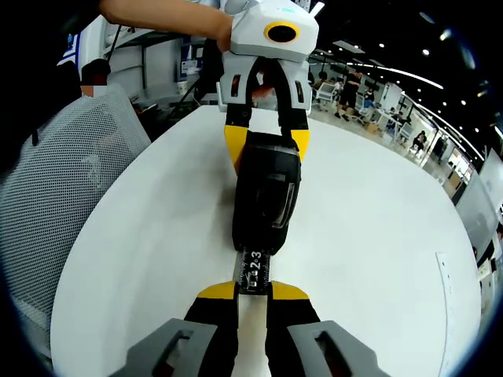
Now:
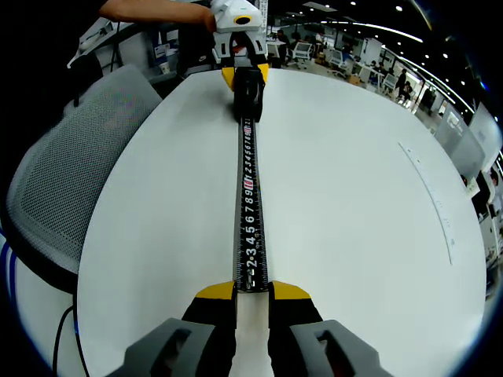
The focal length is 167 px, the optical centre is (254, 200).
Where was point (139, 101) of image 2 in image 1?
[116, 143]
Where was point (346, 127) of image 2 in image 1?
[388, 257]
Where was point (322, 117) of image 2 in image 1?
[363, 239]
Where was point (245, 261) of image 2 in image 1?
moved
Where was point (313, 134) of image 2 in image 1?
[345, 289]
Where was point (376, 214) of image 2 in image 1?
out of view
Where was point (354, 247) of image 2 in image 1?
out of view
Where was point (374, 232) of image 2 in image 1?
out of view
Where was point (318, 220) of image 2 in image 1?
out of view
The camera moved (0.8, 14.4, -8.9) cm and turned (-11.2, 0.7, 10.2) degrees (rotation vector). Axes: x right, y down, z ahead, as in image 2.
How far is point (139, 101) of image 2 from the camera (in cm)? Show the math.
Match in image 1: (116, 143)
Lens distortion: too large to triangulate
Depth by eye: about 28.1 cm
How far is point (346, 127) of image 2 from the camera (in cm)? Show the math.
Match in image 1: (388, 257)
Lens distortion: too large to triangulate
Depth by eye: about 24.8 cm
